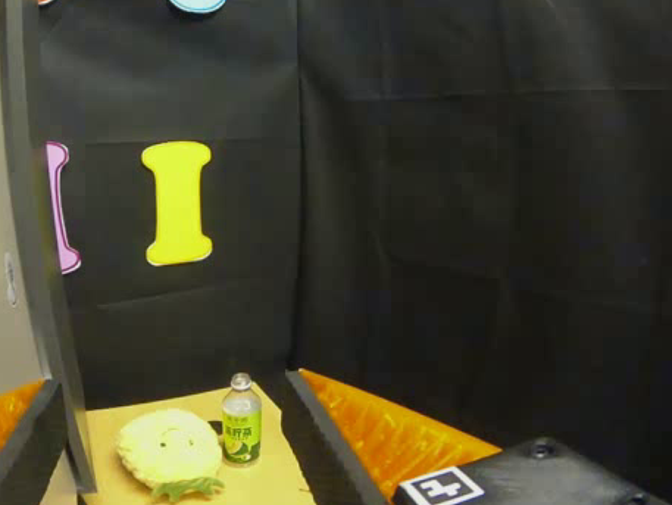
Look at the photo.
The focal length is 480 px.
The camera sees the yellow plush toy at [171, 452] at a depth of 63.5 cm.
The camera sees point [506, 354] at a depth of 81.7 cm.
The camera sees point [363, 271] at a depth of 103.0 cm.
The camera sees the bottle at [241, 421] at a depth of 66.5 cm.
